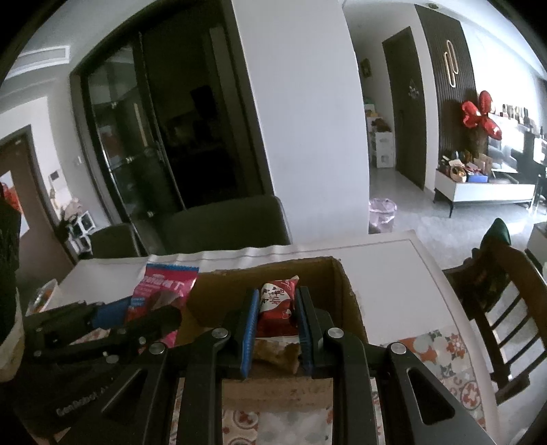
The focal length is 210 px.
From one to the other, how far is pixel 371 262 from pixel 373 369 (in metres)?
0.398

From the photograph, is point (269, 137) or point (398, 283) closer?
point (398, 283)

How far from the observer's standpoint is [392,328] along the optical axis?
0.286m

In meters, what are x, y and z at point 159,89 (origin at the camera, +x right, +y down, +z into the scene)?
(-0.825, -1.023, 1.043)

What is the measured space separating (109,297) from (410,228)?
83.55 inches

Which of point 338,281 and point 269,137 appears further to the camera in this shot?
point 269,137

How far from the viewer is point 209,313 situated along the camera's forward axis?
0.301m

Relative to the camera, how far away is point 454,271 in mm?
373

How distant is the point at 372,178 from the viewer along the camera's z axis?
2.739 meters

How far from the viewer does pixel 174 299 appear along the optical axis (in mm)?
133

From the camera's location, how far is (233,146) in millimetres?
1340

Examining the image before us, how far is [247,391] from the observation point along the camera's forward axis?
14.3cm

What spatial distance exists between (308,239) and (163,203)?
1.180 meters

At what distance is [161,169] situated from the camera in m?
1.359

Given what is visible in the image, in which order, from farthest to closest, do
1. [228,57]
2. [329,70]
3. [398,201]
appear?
[398,201] > [228,57] > [329,70]

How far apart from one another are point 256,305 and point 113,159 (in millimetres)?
1959

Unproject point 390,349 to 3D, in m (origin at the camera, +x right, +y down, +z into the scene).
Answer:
(0.044, 0.044, 0.064)

